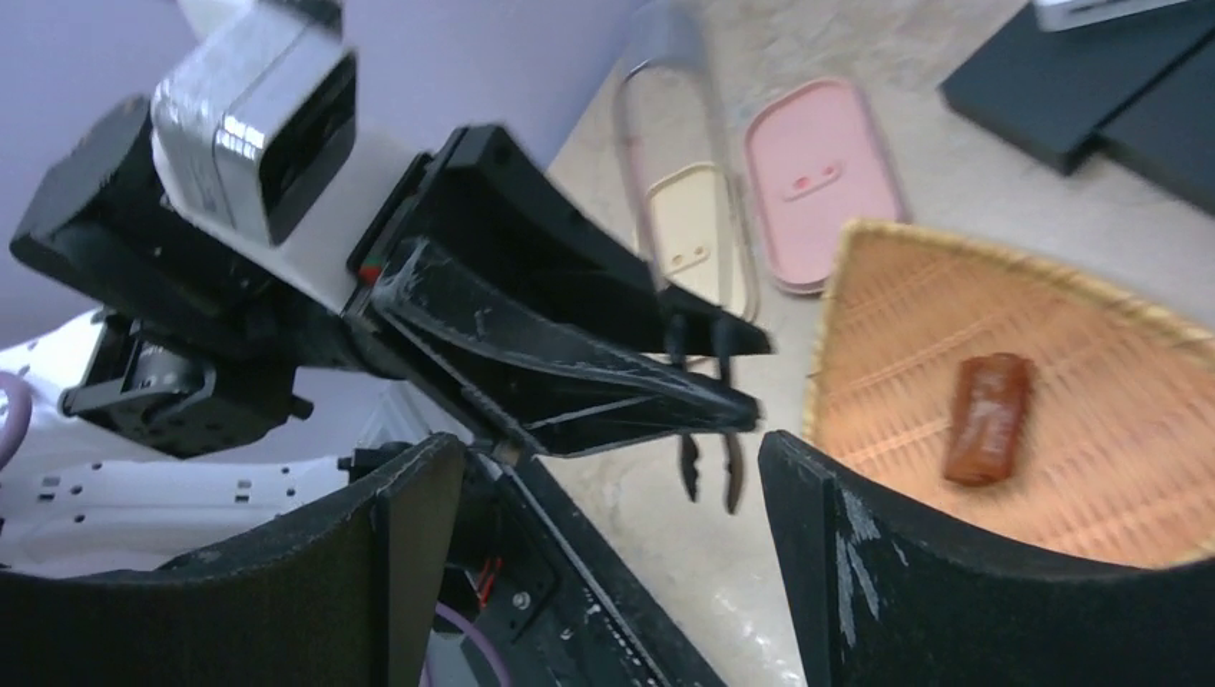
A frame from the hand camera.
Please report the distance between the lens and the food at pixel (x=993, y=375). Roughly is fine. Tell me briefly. The food at pixel (x=993, y=375) appears at a camera distance of 33 centimetres.
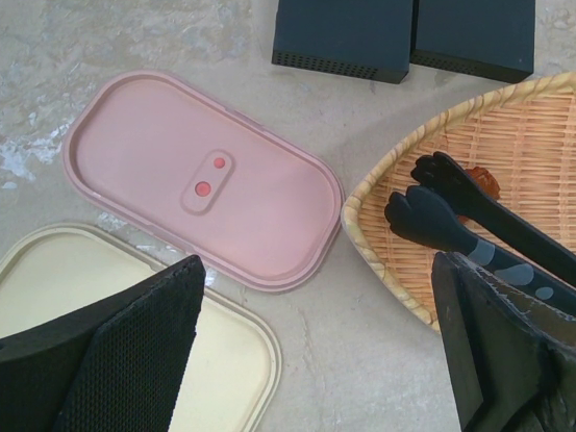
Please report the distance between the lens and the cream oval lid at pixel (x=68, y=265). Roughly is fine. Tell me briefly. The cream oval lid at pixel (x=68, y=265) appears at a camera distance of 28 centimetres.
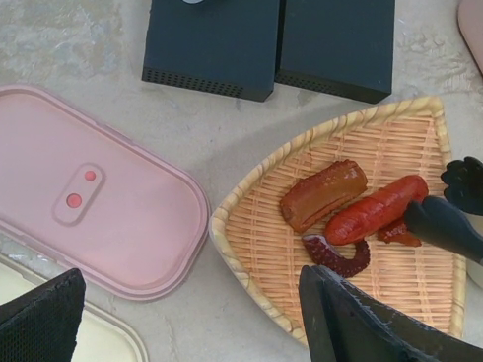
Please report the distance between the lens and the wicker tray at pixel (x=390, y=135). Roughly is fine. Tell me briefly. The wicker tray at pixel (x=390, y=135) appears at a camera distance of 34 centimetres.
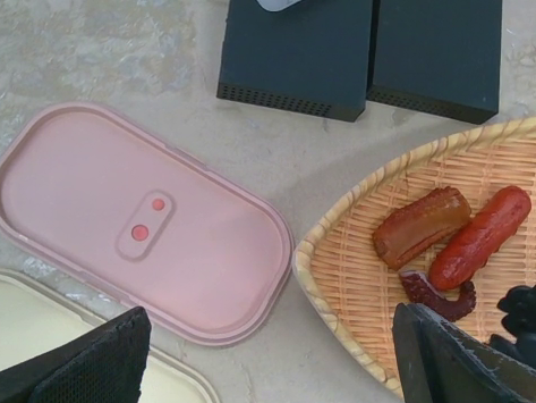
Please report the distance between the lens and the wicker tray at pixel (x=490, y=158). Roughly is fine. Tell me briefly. The wicker tray at pixel (x=490, y=158) appears at a camera distance of 35 centimetres.
